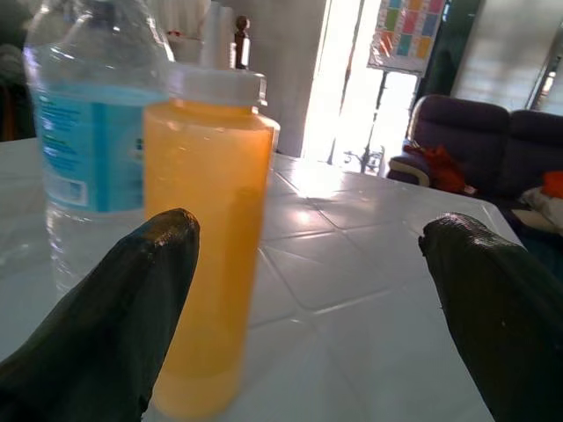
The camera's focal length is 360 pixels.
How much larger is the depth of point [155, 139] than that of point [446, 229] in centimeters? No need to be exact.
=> 4 cm
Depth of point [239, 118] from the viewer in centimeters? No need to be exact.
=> 13 cm
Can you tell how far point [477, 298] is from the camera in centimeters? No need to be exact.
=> 7 cm
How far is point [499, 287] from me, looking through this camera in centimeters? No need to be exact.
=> 7 cm
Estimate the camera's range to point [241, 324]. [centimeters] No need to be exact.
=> 17 cm
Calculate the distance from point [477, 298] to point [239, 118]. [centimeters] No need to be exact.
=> 10 cm
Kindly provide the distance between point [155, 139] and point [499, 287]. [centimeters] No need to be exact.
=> 11 cm
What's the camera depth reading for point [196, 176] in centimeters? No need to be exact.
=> 13 cm
